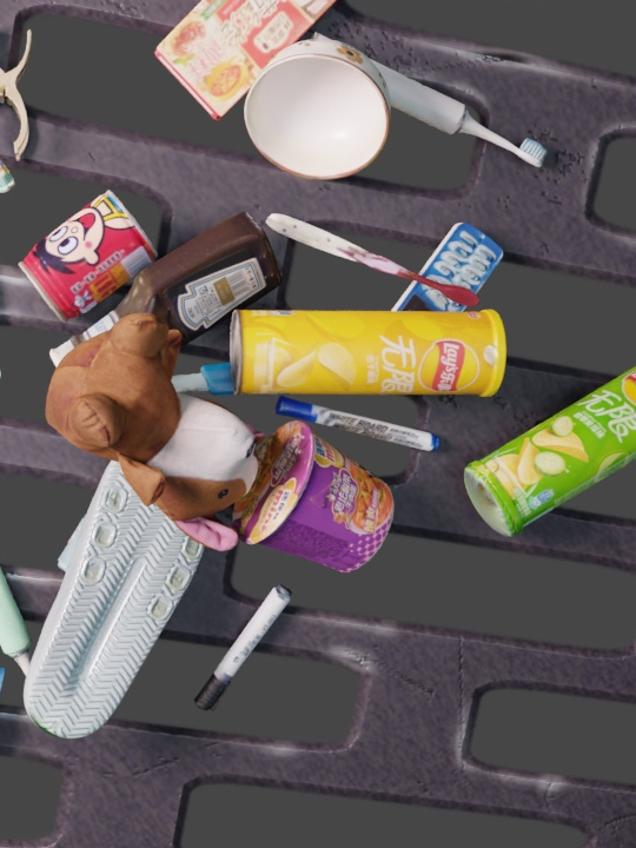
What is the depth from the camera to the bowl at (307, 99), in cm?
85.2
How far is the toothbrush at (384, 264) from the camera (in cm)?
89.4
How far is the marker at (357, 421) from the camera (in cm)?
92.9
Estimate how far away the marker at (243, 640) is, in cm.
94.9
